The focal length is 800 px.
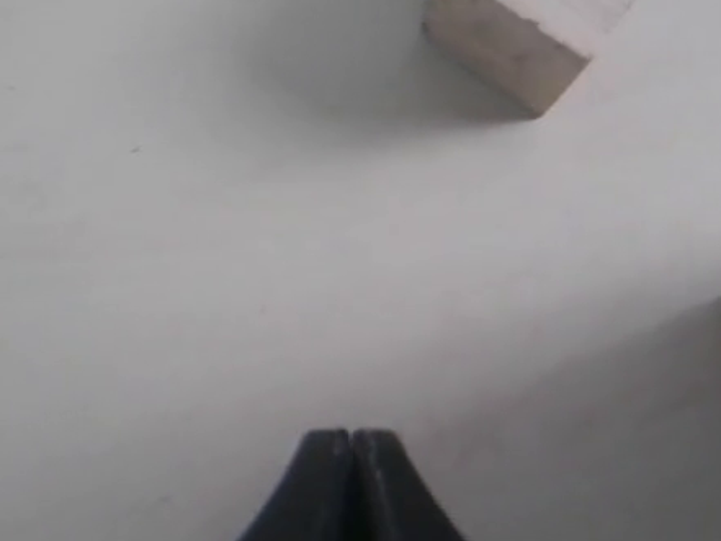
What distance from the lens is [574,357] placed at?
10.09 inches

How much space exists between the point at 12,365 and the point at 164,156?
0.264 ft

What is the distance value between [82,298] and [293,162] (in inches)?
3.12

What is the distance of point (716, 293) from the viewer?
0.261 metres

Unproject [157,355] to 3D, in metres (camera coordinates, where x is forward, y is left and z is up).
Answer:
(0.251, 0.063, -0.027)

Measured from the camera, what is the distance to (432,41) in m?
0.263

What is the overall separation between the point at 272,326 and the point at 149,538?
0.243 ft

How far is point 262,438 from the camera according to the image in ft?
0.818

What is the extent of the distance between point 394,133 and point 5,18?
0.131 metres

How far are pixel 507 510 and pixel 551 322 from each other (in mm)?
60

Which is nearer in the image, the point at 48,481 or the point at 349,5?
the point at 48,481

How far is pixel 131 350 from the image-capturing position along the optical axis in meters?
0.251

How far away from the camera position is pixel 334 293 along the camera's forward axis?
0.838 feet

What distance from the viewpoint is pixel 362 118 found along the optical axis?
0.861 feet

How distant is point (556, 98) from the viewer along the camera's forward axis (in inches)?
9.67

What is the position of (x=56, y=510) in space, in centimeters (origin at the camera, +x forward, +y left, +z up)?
(24.4, 9.2, -7.3)

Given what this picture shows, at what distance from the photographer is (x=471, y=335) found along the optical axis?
0.256 m

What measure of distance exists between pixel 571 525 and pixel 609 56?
0.151m

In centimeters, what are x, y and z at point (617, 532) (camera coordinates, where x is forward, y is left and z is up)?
(25.1, -7.9, -8.1)
